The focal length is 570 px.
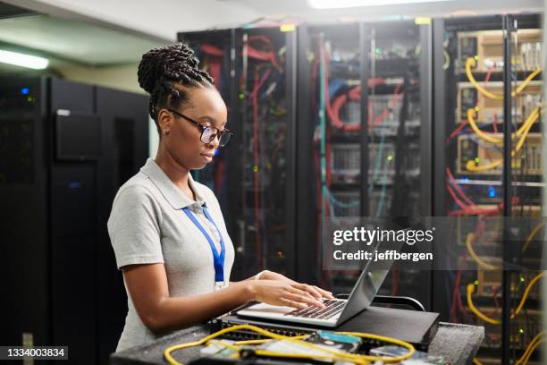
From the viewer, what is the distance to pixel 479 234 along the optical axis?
3086 millimetres

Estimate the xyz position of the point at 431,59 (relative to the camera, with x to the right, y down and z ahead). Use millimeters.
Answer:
(859, -669, 3080)

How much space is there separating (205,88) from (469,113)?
1.95 meters

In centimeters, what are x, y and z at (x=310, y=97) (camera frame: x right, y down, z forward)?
(22, -49, 329)

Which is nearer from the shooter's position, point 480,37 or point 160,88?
point 160,88

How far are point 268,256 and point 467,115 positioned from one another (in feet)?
4.52

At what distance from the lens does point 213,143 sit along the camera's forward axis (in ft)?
5.22

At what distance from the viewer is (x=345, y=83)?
10.8 feet

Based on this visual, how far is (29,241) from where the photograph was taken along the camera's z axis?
3363mm

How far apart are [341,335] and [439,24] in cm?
241

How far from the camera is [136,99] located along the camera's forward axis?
423 cm

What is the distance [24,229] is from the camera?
133 inches

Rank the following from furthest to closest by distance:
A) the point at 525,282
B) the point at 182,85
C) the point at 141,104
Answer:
the point at 141,104, the point at 525,282, the point at 182,85

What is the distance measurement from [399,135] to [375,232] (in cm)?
57

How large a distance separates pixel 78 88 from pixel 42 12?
1.76ft

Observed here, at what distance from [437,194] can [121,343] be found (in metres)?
2.07

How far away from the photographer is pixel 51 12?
10.5ft

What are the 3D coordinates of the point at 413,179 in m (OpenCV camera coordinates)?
(0.79, -0.02, 3.19)

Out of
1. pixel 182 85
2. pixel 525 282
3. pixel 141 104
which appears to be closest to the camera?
pixel 182 85

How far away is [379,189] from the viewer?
3252 mm

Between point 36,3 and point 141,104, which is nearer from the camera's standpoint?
point 36,3

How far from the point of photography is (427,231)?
122 inches

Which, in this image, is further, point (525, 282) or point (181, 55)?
point (525, 282)
